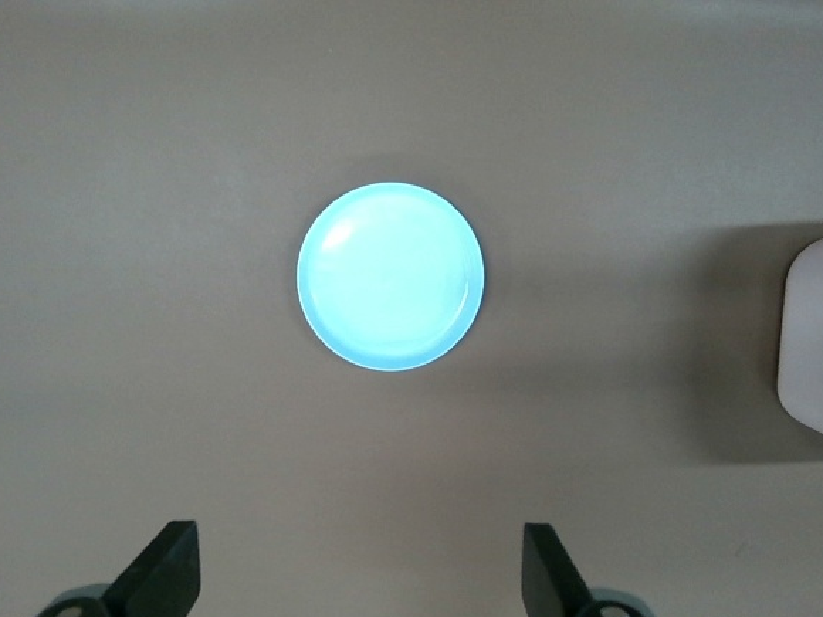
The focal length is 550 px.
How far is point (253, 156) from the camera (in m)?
0.545
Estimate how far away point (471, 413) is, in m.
0.590
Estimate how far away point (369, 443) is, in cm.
59.5
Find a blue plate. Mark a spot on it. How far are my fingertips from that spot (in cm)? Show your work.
Where the fingertips would meet: pixel (360, 554), depth: about 16.4 cm
Blue plate: pixel (392, 270), depth: about 55.7 cm
Forward = object depth - fingertip depth = 55.7 - 16.4 = 39.3 cm
Right of the fingertips: about 0.8 cm
Down from the fingertips: about -13.9 cm
Total distance = sqrt(forward^2 + right^2 + down^2) = sqrt(39.3^2 + 0.8^2 + (-13.9)^2) = 41.7 cm
